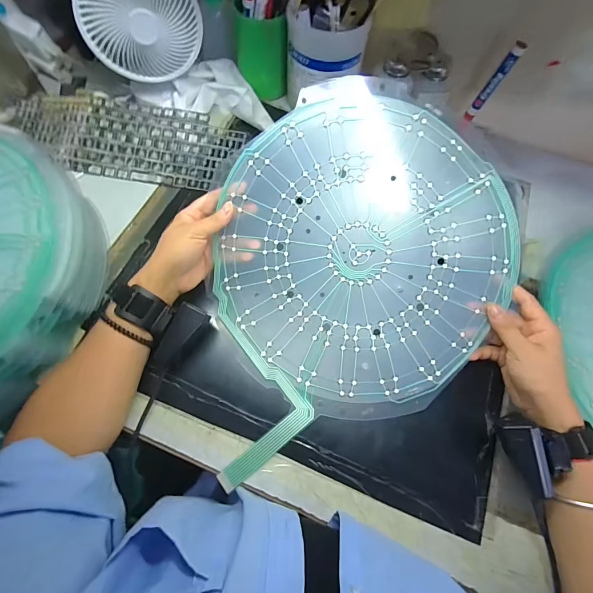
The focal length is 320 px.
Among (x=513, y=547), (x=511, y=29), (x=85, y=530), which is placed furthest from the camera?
(x=511, y=29)

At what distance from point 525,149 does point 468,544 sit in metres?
0.575

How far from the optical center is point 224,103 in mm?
525

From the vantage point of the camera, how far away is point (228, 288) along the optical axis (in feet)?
1.285

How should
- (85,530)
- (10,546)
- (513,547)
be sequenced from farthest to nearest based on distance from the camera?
(513,547) → (85,530) → (10,546)

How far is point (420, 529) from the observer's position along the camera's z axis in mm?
323

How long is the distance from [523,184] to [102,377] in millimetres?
627

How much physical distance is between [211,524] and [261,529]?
0.206ft

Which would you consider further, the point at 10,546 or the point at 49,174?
the point at 49,174

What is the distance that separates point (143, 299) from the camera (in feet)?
1.082

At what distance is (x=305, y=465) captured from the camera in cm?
34.1

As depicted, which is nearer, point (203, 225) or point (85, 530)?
point (85, 530)

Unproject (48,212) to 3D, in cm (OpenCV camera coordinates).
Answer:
(-26.9, -9.1, 34.8)

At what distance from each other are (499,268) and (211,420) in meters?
0.363

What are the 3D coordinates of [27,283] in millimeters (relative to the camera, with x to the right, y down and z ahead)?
(-265, -13, 315)

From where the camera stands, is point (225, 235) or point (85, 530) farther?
point (225, 235)

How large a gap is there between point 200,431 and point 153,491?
12.18 inches

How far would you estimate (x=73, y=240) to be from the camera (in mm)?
352

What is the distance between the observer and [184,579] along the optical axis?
214 millimetres

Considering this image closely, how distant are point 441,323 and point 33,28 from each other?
0.682 meters

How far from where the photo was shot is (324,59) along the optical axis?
17.54 inches

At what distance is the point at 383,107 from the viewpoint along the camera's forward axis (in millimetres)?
354

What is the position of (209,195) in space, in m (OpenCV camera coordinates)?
(-0.101, -0.118, 0.372)
